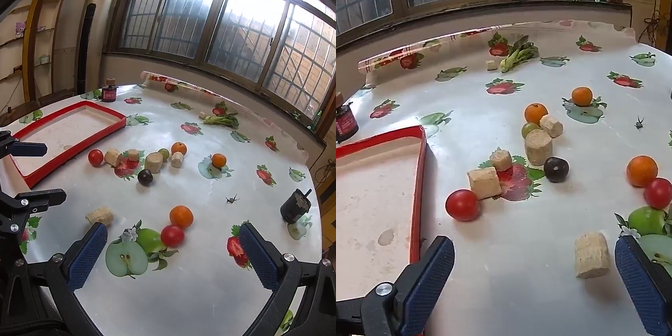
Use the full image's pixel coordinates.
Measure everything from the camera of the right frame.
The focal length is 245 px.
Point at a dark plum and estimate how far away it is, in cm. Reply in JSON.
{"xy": [556, 169], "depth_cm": 26.6}
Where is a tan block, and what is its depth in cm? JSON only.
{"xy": [485, 183], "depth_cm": 25.0}
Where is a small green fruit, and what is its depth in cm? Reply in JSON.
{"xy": [529, 128], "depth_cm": 31.9}
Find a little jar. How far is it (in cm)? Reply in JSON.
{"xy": [343, 119], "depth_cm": 35.8}
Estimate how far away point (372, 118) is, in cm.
43.1
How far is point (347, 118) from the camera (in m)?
0.366
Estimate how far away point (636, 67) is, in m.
0.553
